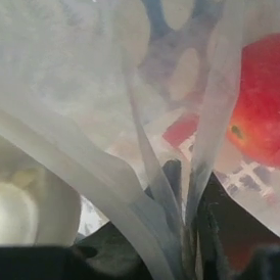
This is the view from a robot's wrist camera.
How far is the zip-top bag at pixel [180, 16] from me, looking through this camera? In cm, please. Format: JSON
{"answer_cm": 31.1}
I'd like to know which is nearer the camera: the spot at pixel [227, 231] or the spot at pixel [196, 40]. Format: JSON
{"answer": "spot at pixel [227, 231]"}
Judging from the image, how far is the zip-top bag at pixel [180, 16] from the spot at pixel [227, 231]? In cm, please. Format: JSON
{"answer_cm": 25.0}
